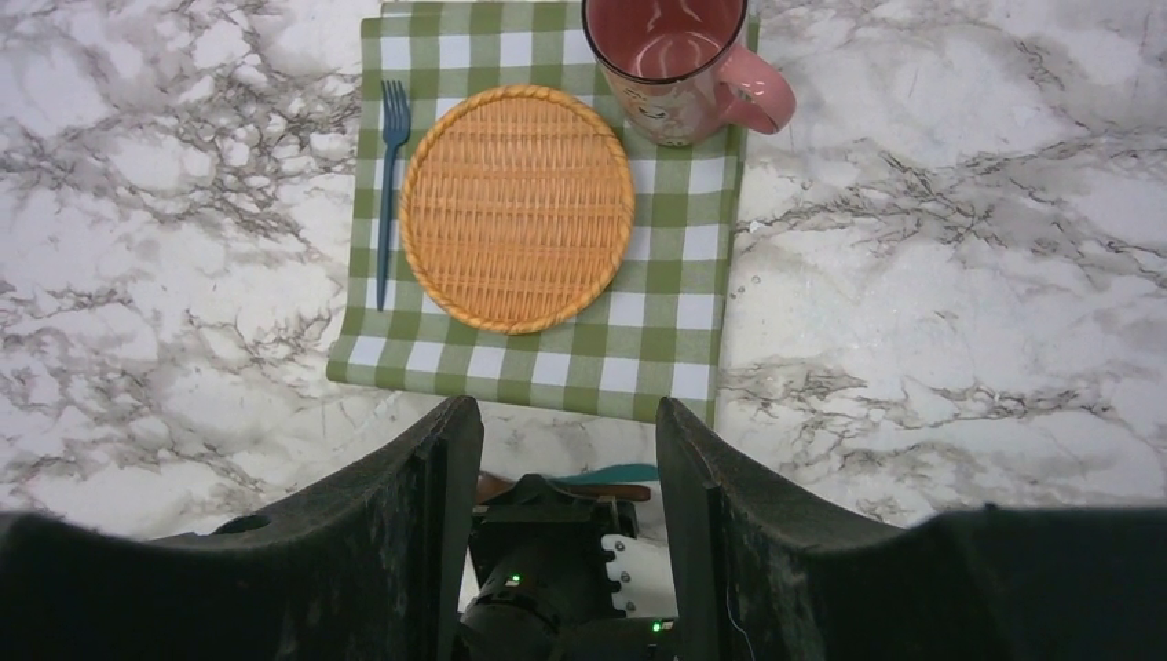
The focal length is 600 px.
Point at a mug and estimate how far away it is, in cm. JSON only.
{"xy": [687, 54], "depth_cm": 40.3}
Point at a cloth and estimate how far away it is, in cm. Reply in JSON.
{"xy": [629, 354], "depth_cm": 42.7}
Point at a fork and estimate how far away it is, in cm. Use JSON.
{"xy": [395, 99], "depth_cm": 47.0}
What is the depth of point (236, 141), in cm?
51.3
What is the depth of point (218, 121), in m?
0.517
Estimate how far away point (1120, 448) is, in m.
0.366
